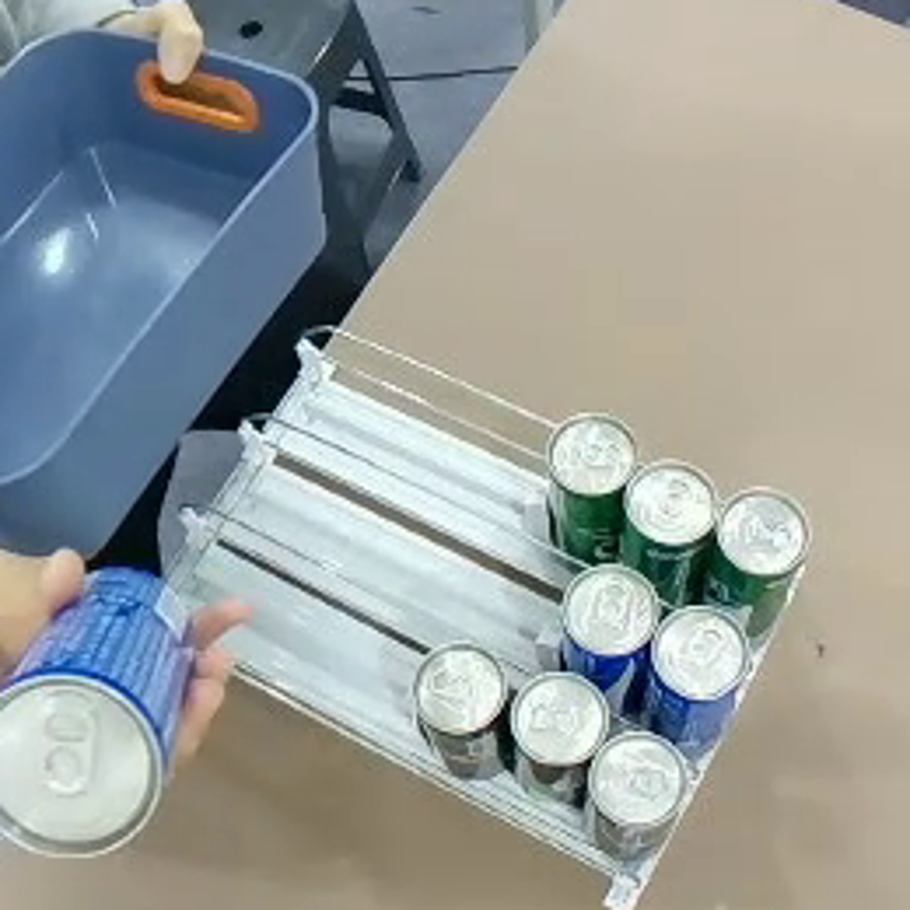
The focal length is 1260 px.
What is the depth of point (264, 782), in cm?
79.3
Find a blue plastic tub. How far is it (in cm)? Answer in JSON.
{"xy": [19, 330], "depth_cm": 69.0}
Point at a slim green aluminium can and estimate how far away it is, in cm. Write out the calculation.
Position in the image: (673, 498)
Edges: (624, 533), (712, 533)
Size in the image = 712 - 624 = 88 px
Actual size ≈ 4.8 cm
Depth = focal length * actual size / size in the image = 1260 * 4.8 / 88 = 68.7 cm
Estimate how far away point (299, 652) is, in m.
0.819
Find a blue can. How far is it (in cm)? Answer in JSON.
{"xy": [705, 656], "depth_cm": 63.6}
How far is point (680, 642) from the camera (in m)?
0.640
